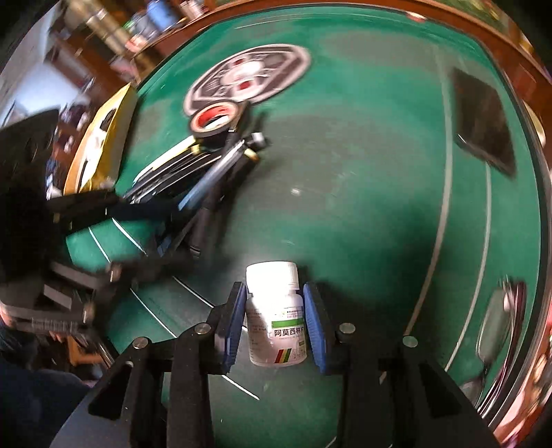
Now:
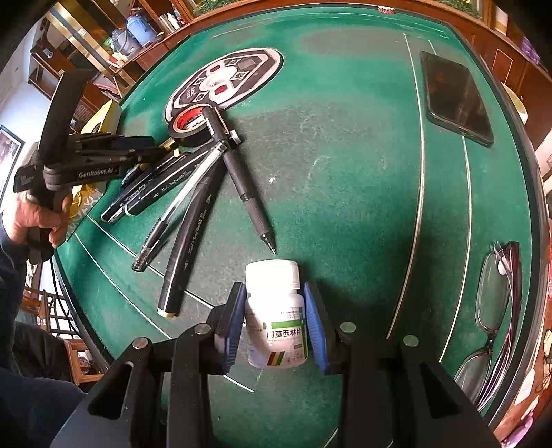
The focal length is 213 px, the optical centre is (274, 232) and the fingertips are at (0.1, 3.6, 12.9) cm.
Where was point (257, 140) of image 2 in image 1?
[280, 146]
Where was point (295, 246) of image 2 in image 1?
[313, 259]
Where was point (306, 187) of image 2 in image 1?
[328, 200]
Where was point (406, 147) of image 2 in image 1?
[431, 168]
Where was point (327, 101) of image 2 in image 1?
[354, 110]
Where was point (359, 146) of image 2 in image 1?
[384, 161]
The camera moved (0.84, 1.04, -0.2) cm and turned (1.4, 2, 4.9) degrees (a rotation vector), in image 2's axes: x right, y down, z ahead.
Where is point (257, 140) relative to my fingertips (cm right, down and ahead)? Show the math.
In image 1: (280, 146)
Lens distortion: small
Without the rotation = (280, 146) rotated by (-1.4, -2, -4.9) degrees = (265, 152)
Disparity in y = 152 - 140 = 12 px
Pixels from centre = 152 - 232 = -80 px
Depth = (focal length * move down - pixels from centre * move ahead) / disparity = (213 * 1.04 - (-80) * (-0.2)) / 12 = (221.52 - 16) / 12 = 205.52 / 12 = 17.1 cm
Right of the camera ~ -1.5 cm
Down from the camera ~ -7.9 cm
Offset = (right, down, depth) - fingertips = (-1.5, -7.9, 17.1) - (0.1, 3.6, 12.9) = (-1.6, -11.5, 4.2) cm
If I closed now, would that point be between the fingertips? no
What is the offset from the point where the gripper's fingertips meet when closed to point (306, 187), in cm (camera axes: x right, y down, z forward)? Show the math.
In image 1: (328, 200)
Lens distortion: small
Without the rotation = (328, 200) rotated by (-1.4, -2, -4.9) degrees = (317, 201)
Disparity in y = 201 - 187 = 14 px
Pixels from centre = 201 - 232 = -31 px
Depth = (focal length * move down - pixels from centre * move ahead) / disparity = (213 * 1.04 - (-31) * (-0.2)) / 14 = (221.52 - 6.2) / 14 = 215.32 / 14 = 15.4 cm
Right of the camera = (x - centre x) * depth / focal length = (306 - 274) * 15.4 / 213 = 2.3 cm
Down from the camera = (y - centre y) * depth / focal length = (187 - 232) * 15.4 / 213 = -3.3 cm
Offset = (right, down, depth) - fingertips = (2.3, -3.3, 15.4) - (0.1, 3.6, 12.9) = (2.2, -6.9, 2.5) cm
If I closed now, would that point be between the fingertips? no
